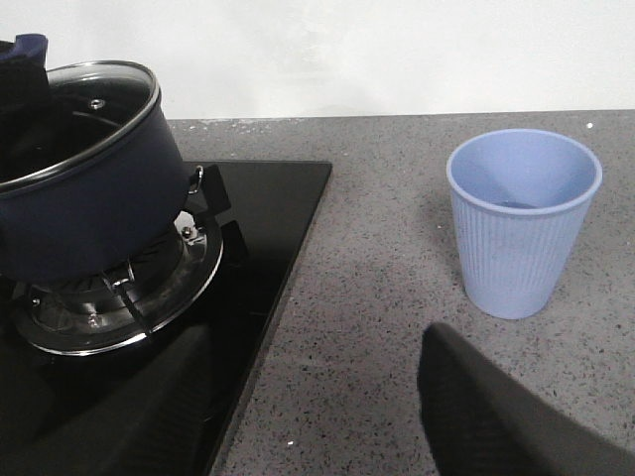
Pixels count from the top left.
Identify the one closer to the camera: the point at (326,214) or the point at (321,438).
The point at (321,438)
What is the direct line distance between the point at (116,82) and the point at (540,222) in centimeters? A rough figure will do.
31 cm
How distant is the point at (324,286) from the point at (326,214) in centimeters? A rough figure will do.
9 cm
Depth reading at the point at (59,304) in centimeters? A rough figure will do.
38 cm
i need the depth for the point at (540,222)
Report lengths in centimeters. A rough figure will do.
26 cm
